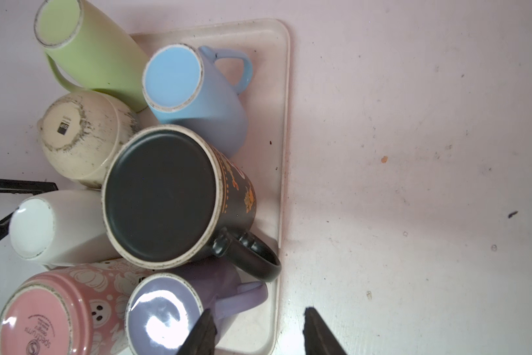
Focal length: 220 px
What horizontal direction, left or right, takes the cream mug at column 88, row 124 to the purple mug at column 170, row 298 in this picture?
(A) left
(B) right
(B) right

Along the image's horizontal axis, which side of the green mug at column 86, row 43 do the jaws fall on?
(A) left
(B) right
(B) right

In camera terms, the target is the white mug at column 57, row 233: what left/right, up/down and forward/back move should the purple mug at column 170, row 298 make to get there?
(A) right by 10 centimetres / up by 5 centimetres / forward by 1 centimetre
(B) left by 10 centimetres / up by 5 centimetres / forward by 1 centimetre
(C) left by 10 centimetres / down by 5 centimetres / forward by 1 centimetre
(D) right by 10 centimetres / down by 5 centimetres / forward by 1 centimetre
(B) left by 10 centimetres / up by 5 centimetres / forward by 1 centimetre

Looking from the green mug at column 86, row 43 in the image, is the cream mug at column 88, row 124 up or down?
(A) down
(B) up
(A) down

